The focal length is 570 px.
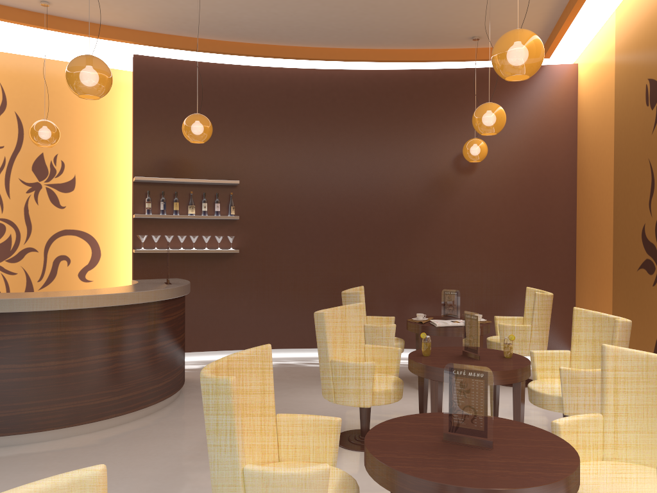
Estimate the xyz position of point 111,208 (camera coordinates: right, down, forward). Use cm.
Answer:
(-289, -50, 757)

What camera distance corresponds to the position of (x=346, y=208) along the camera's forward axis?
755 centimetres

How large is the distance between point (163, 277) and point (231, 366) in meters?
4.76

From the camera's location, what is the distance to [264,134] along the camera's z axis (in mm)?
7436

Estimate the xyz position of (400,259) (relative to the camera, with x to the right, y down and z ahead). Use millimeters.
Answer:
(949, 166, 7548)

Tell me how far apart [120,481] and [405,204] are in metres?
5.01

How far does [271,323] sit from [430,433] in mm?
5101

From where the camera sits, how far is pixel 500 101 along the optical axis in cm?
739

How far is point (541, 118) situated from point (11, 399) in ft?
21.5

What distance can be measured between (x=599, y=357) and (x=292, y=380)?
316 centimetres

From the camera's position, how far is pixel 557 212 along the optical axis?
7285mm

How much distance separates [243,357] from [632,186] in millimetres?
4175

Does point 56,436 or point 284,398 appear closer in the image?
point 56,436

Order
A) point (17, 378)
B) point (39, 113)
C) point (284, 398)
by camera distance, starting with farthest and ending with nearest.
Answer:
1. point (39, 113)
2. point (284, 398)
3. point (17, 378)

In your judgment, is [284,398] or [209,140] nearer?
[284,398]

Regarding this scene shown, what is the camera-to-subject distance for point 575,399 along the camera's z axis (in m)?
3.85

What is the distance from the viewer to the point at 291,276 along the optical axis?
7.51m

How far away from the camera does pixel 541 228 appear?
24.0ft

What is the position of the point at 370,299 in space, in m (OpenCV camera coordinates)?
(0.56, 0.70, 7.57)

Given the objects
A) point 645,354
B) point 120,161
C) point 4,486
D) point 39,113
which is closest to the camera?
point 645,354

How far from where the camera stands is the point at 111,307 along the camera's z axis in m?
4.58

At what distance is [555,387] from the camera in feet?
13.7

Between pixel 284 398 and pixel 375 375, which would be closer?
pixel 375 375
